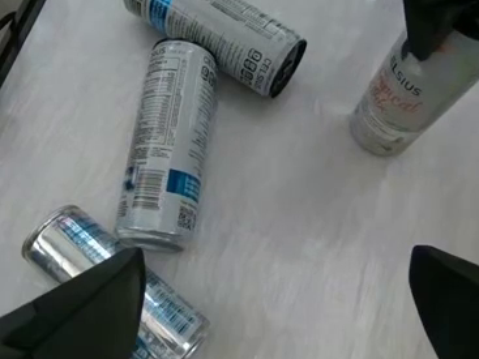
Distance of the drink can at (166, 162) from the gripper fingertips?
20.7 cm
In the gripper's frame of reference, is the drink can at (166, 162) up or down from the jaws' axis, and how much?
down by 2.3 cm
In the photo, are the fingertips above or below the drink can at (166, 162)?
below
